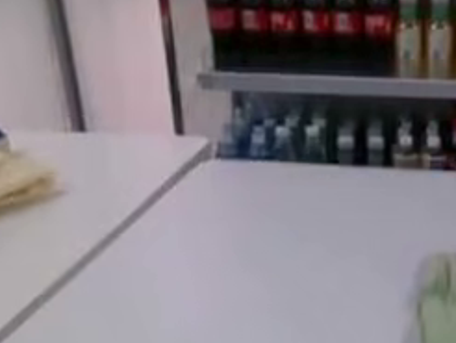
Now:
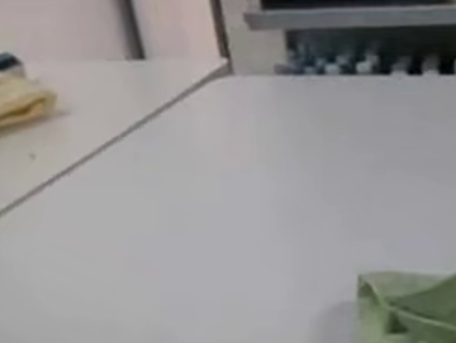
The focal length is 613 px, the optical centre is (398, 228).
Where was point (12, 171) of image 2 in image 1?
[31, 256]
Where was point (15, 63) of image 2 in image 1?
[0, 136]
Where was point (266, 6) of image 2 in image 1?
[218, 68]
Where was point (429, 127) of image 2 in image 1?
[410, 224]
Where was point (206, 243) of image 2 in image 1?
[240, 337]
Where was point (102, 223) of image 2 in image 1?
[138, 315]
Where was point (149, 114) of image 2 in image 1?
[149, 198]
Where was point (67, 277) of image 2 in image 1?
out of view
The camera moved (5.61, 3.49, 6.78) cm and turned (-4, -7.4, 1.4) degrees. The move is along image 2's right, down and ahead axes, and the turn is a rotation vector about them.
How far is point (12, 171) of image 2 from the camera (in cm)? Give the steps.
Same point in image 1: (31, 256)
Lens distortion: too large to triangulate
Estimated depth ~ 43.1 cm
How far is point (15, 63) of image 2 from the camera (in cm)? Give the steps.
Same point in image 1: (0, 136)
Lens distortion: too large to triangulate
Estimated depth ~ 64.1 cm
